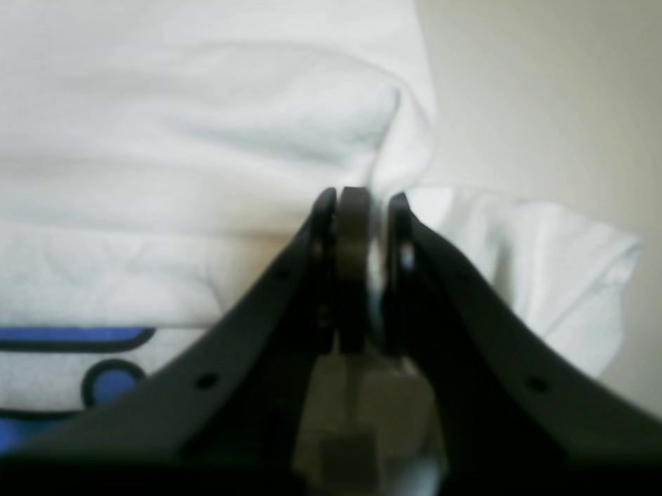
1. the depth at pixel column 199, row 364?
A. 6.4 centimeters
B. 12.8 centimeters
A.
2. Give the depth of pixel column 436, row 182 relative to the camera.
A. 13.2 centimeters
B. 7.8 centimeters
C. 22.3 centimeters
A.
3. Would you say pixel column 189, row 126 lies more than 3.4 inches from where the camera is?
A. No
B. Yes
B.
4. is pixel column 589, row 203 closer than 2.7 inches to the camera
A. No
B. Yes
A.
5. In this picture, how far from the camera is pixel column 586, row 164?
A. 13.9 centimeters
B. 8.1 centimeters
A.
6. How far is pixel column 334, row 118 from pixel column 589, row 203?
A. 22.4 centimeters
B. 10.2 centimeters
B.
